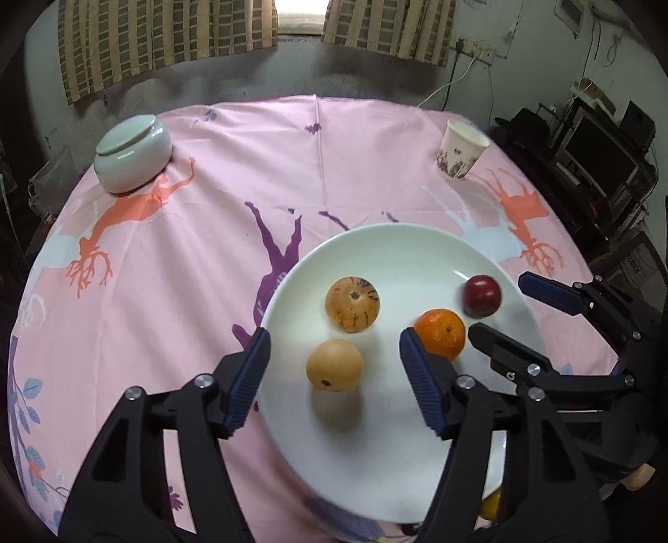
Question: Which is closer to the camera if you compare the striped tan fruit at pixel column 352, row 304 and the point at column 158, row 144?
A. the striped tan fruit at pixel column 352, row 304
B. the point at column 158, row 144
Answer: A

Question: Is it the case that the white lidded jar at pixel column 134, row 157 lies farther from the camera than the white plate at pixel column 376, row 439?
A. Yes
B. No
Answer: A

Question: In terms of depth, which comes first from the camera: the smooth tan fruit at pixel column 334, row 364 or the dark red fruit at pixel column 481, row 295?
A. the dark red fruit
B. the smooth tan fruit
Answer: B

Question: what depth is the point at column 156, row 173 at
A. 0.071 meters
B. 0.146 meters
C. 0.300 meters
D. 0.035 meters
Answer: C

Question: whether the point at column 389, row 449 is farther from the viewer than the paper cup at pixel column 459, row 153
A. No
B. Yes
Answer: A

